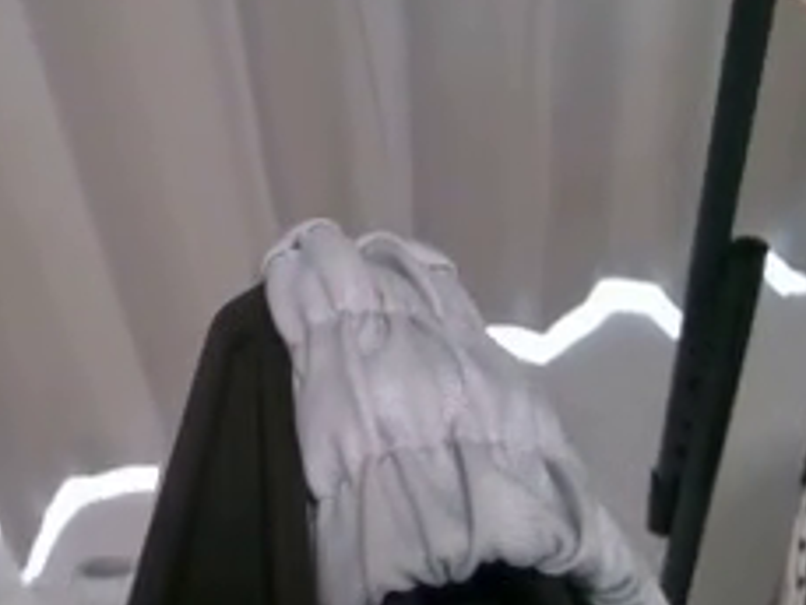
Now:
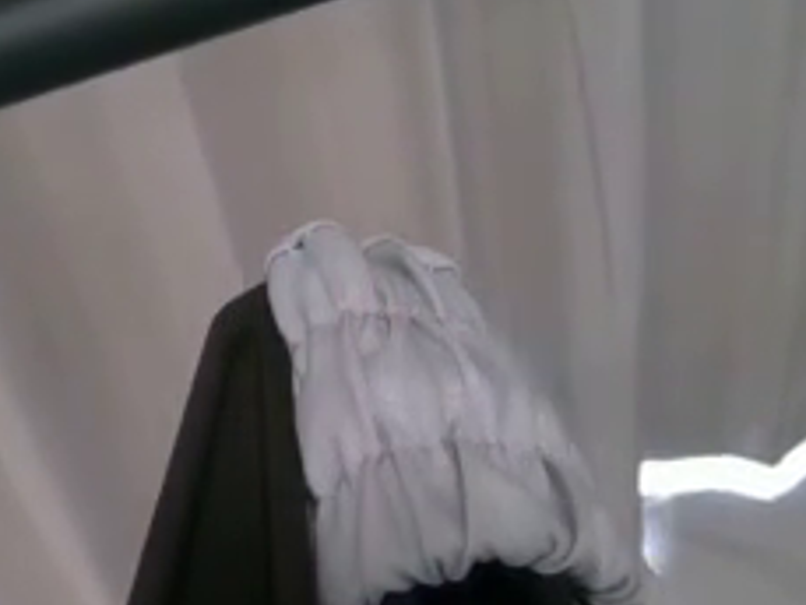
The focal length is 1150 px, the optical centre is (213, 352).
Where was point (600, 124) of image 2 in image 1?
[372, 27]
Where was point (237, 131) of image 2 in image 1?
[62, 24]
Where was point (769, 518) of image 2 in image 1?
[537, 381]
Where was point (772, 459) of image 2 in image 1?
[542, 327]
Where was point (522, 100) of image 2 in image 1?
[305, 4]
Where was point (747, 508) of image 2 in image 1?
[521, 373]
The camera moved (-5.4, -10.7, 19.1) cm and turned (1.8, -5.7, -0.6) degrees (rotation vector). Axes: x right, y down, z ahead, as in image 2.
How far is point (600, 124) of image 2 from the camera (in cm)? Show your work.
Same point in image 1: (372, 27)
Lens distortion: small
With the camera's turn undone = (372, 27) rotated by (-1.8, 5.7, 0.6) degrees = (492, 62)
Disparity in x = 492 - 600 = -108 px
Pixels from centre = 492 - 213 = 279 px
Depth = (focal length * move right - pixels from centre * move ahead) / disparity = (1150 * (-5.4) - 279 * 19.1) / (-108) = (-6210 - 5328.9) / (-108) = -11538.9 / (-108) = 106.8 cm
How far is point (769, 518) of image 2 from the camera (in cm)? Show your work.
Same point in image 1: (537, 381)
Lens distortion: small
With the camera's turn undone = (537, 381) rotated by (-1.8, 5.7, 0.6) degrees = (664, 423)
Disparity in x = 664 - 769 = -105 px
Pixels from centre = 664 - 213 = 451 px
Depth = (focal length * move right - pixels from centre * move ahead) / disparity = (1150 * (-5.4) - 451 * 19.1) / (-105) = (-6210 - 8614.1) / (-105) = -14824.1 / (-105) = 141.2 cm
